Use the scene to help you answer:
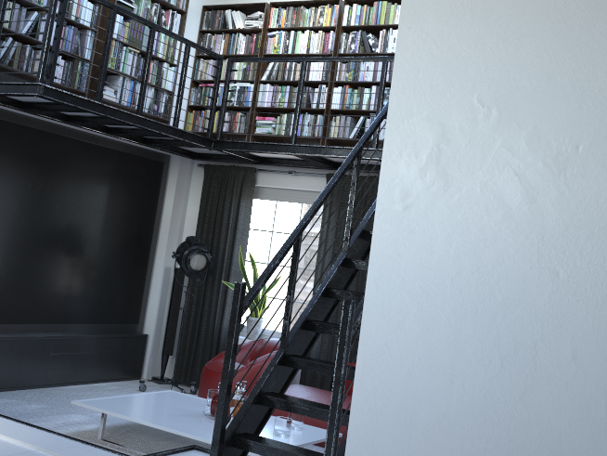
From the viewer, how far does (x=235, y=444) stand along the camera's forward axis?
387 centimetres

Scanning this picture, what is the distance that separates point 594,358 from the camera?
2.58m

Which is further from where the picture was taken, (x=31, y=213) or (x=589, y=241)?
(x=31, y=213)

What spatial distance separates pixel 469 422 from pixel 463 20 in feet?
4.52

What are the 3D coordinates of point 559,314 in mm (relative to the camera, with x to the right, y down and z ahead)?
(811, 271, 2644)

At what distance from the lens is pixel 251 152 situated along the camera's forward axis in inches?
334

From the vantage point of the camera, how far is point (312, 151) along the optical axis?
7.44 metres

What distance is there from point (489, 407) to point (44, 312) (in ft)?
19.3

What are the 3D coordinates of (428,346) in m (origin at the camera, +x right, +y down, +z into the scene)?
(0.42, 0.40, 2.85)

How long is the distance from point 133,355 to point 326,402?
2.68m

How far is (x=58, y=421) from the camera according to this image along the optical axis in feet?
21.5

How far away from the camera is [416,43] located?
298 centimetres

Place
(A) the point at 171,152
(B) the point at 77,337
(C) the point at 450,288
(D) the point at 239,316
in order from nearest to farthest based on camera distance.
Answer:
(C) the point at 450,288 → (D) the point at 239,316 → (B) the point at 77,337 → (A) the point at 171,152

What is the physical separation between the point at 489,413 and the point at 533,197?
72 centimetres

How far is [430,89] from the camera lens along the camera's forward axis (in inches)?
115

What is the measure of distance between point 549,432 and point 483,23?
1377 millimetres

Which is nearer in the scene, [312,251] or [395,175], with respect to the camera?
[395,175]

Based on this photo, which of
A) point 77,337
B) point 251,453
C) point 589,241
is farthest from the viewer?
point 77,337

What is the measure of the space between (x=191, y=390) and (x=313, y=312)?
14.5 ft

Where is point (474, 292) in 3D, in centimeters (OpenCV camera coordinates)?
(57, 21, 279)

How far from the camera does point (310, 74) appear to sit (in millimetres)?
8292

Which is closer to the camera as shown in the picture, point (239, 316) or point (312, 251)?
point (239, 316)

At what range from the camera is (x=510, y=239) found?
2.74 m
